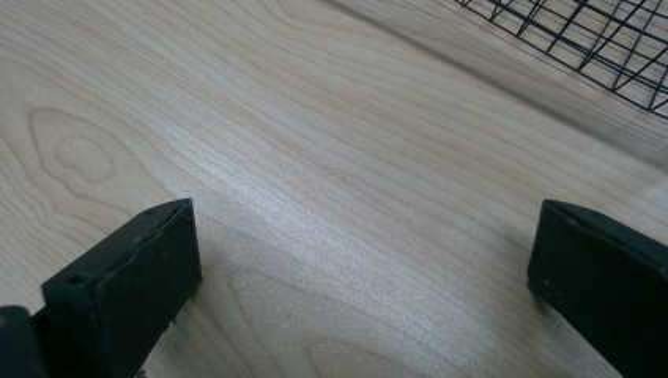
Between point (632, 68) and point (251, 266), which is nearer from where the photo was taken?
point (251, 266)

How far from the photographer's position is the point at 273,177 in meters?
0.11

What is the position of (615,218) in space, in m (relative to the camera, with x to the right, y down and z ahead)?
(0.085, 0.009, 0.102)

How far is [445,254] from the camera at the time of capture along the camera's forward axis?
9.8cm

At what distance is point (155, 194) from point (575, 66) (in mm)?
157

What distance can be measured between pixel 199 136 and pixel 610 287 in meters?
0.12

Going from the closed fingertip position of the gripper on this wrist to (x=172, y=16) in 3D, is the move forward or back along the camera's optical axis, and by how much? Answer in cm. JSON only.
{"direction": "forward", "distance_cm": 3.2}

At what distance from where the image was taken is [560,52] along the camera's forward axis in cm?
13.2

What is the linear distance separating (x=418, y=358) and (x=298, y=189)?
58mm

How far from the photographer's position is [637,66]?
0.13 m

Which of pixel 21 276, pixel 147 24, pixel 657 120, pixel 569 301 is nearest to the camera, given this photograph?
pixel 569 301

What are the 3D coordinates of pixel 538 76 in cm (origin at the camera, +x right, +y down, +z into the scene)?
(7.7, -4.2, 12.8)

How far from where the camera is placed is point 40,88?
127mm

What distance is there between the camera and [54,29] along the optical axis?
142 mm

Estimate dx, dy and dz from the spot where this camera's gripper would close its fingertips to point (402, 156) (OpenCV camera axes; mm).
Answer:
(14, -17, 1)

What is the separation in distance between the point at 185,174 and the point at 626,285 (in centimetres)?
11.4

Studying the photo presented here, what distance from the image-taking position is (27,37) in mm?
140

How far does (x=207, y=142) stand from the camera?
4.57 inches

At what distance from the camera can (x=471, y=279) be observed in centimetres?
9.5

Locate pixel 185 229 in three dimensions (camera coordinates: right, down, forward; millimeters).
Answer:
(-34, 9, 78)

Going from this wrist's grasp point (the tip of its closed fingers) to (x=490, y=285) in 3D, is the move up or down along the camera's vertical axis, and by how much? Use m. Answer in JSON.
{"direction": "down", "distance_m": 0.020}

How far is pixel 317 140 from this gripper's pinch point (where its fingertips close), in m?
0.03

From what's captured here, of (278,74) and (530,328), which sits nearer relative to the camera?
(530,328)

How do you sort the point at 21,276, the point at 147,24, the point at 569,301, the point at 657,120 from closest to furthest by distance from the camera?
the point at 569,301, the point at 21,276, the point at 657,120, the point at 147,24

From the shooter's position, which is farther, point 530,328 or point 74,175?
point 74,175

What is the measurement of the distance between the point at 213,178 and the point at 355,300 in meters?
0.06

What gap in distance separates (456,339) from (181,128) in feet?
0.35
